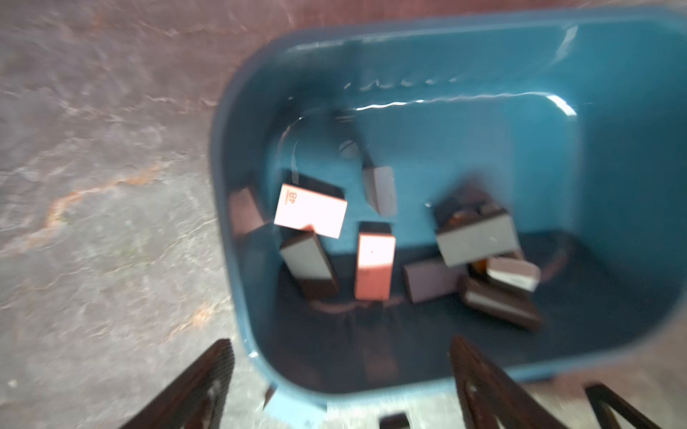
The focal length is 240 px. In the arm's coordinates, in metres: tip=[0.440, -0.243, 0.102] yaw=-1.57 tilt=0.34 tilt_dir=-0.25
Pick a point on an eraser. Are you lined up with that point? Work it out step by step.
Eraser: at (308, 210)
Going straight down, the gripper lands at: (332, 277)
Offset right in the image ≈ -0.014 m
Offset up in the image ≈ 0.042 m
Image right, in the arm's axes = (cos(yaw), sin(yaw)) = (cos(-1.57), sin(-1.57)) = (0.001, -1.000)
Image up, in the arm's axes = (-sin(yaw), cos(yaw)) = (1.000, 0.001)
Move = offset right · image right + offset up · image up = -0.014 · (0.001, -1.000) + 0.042 · (1.000, 0.001) = (0.042, 0.014) m
Goal = tip + move = (0.440, -0.243) + (0.042, 0.014) = (0.482, -0.229) m
Length of the move = √(0.042² + 0.014²) = 0.044 m
Lined up (within 0.02 m)? 0.044 ≥ 0.02, so no
